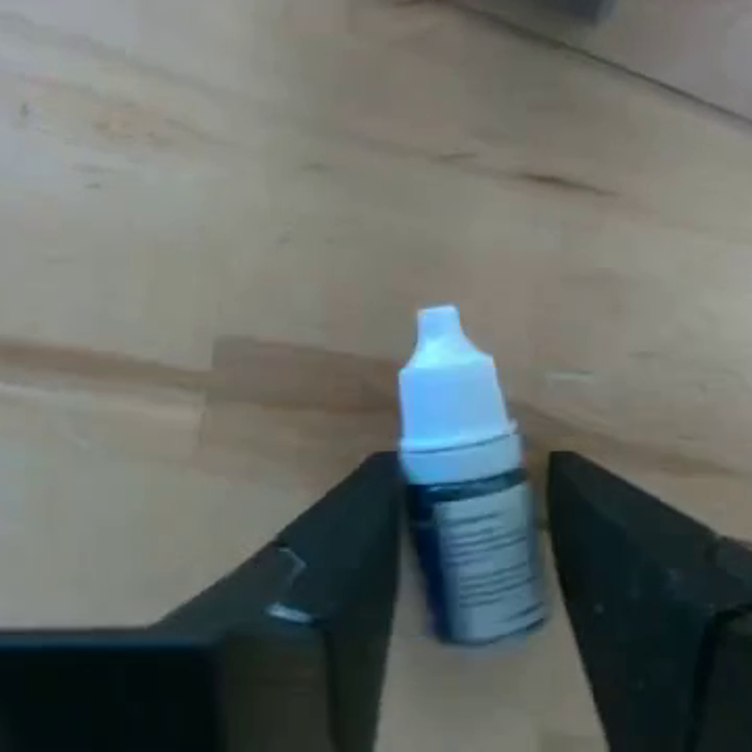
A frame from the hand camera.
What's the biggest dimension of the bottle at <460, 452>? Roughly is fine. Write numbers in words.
five centimetres
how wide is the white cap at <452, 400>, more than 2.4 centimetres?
no
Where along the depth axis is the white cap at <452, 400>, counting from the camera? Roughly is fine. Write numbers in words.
nine centimetres
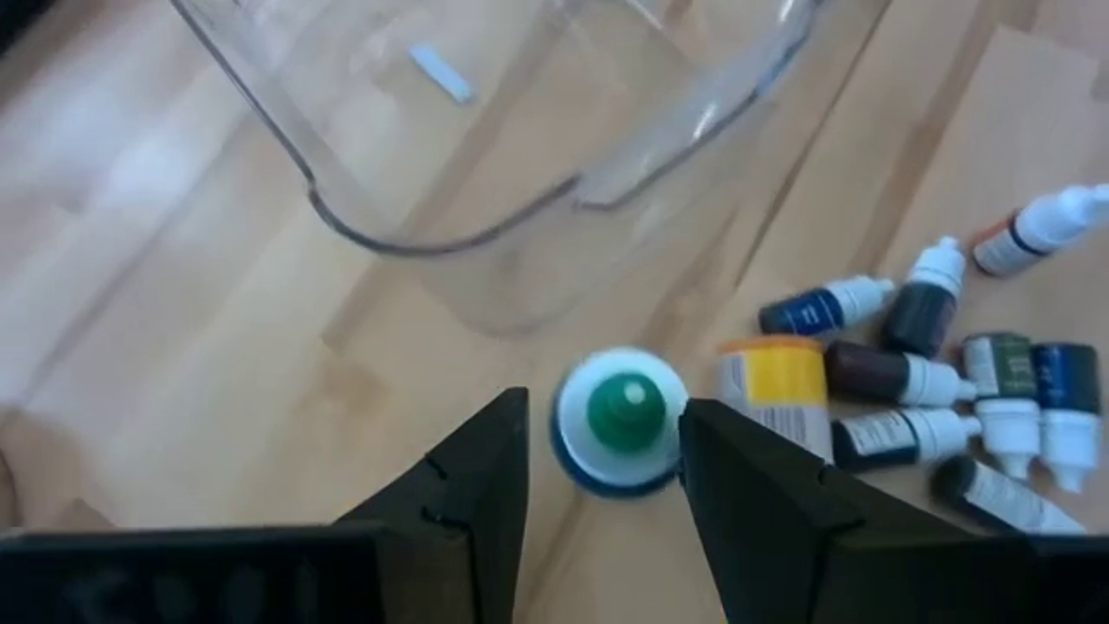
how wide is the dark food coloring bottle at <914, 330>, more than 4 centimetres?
no
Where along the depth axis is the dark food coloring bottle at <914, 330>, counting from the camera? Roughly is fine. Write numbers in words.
nineteen centimetres
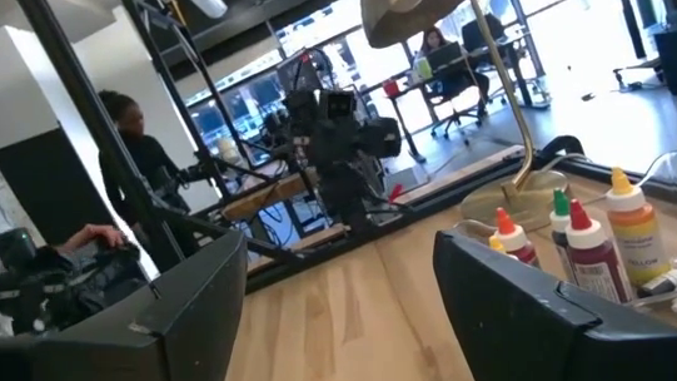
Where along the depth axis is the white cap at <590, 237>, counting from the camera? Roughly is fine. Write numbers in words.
thirty-four centimetres
